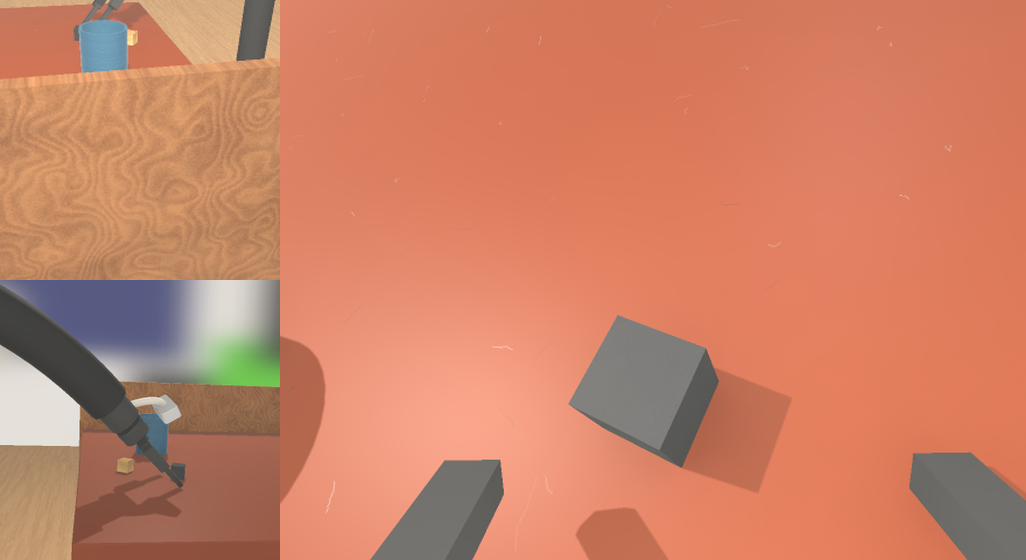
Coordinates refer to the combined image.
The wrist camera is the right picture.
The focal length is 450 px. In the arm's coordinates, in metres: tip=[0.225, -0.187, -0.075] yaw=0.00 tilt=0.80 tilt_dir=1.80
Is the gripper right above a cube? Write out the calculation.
Cube: pixel (647, 389)
Going straight down, the gripper lands at: (714, 480)
Gap right in the picture: about -0.012 m
Gap up in the picture: about 0.018 m
Picture right, in the arm's axes = (cos(yaw), sin(yaw)) = (cos(0.00), sin(0.00)) = (1.000, 0.000)
Picture up, in the arm's axes = (-sin(yaw), cos(yaw)) = (0.000, 1.000)
Move = gap right * picture right + gap up * picture up = -0.012 * (1.000, 0.000) + 0.018 * (0.000, 1.000) = (-0.012, 0.018) m
Goal = tip + move = (0.225, -0.187) + (-0.012, 0.018) = (0.213, -0.169) m
Length of the move = sqrt((-0.012)^2 + 0.018^2) = 0.022 m
Lined up (within 0.02 m)? 0.022 >= 0.02, so no
